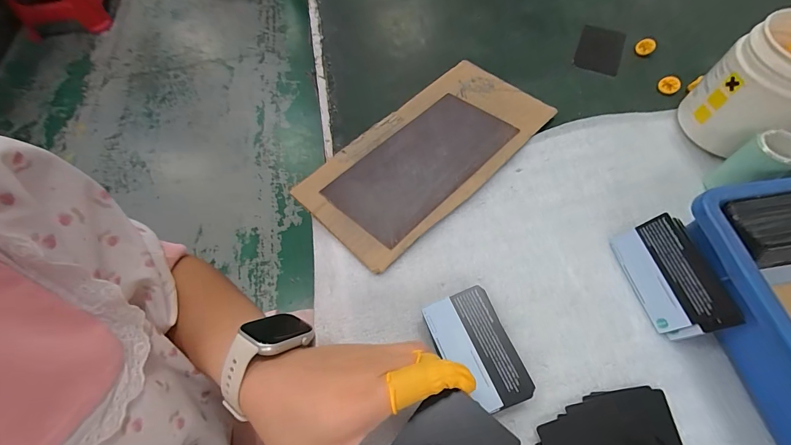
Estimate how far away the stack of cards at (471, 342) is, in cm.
27.5
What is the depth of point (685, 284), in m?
0.278
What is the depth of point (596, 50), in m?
0.442
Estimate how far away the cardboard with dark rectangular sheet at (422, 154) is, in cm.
37.4
